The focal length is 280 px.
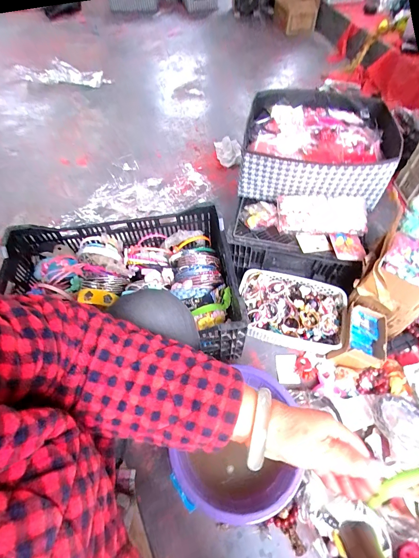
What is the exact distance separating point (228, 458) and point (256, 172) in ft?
2.372

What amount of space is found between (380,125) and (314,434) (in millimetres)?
881

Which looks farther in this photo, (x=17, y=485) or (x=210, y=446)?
(x=210, y=446)

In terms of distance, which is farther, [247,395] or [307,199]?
[307,199]

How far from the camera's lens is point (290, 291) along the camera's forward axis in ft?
2.693

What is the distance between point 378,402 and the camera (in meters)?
0.693

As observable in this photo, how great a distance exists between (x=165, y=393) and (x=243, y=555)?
0.587 m

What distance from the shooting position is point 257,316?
2.552 ft

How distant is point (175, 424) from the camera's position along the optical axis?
27.4 centimetres

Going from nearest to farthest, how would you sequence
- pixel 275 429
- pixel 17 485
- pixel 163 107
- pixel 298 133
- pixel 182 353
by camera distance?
pixel 17 485
pixel 275 429
pixel 182 353
pixel 298 133
pixel 163 107

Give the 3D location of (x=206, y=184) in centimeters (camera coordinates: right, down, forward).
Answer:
(-1.2, -35.3, 106.3)

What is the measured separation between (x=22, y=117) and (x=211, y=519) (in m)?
2.420

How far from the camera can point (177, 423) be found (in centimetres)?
27.3

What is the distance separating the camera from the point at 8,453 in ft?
0.551

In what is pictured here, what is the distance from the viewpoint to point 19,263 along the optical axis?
853mm

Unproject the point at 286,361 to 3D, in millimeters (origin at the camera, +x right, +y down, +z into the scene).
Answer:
(219, 233, 801)

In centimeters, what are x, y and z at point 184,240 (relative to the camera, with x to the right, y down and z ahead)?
(-7.6, -11.7, 86.8)

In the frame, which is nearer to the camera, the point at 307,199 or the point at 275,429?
the point at 275,429

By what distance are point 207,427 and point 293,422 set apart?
0.081m

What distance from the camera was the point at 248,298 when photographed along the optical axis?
2.620ft

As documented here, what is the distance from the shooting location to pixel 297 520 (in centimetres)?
61.8

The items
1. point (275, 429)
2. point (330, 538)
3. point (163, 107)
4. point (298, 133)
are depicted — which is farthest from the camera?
point (163, 107)

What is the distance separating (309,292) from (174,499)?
618mm
